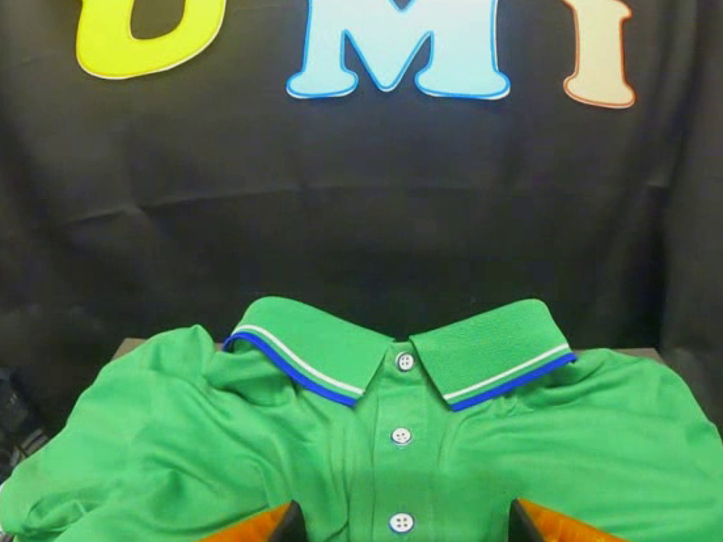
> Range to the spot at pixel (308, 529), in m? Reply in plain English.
From the lens, the spot at pixel (308, 529) is about 0.136 m away.
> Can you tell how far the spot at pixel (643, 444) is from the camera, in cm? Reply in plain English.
In camera coordinates, the spot at pixel (643, 444) has a depth of 15.6 cm.
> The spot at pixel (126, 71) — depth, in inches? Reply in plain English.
The estimated depth of the spot at pixel (126, 71) from the camera is 22.0 in.
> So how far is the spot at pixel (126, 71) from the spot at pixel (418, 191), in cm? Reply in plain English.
The spot at pixel (126, 71) and the spot at pixel (418, 191) are 55.8 cm apart.
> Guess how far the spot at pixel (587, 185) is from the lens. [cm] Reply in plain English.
The spot at pixel (587, 185) sits 68.3 cm from the camera.
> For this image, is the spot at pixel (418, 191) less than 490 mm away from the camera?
no
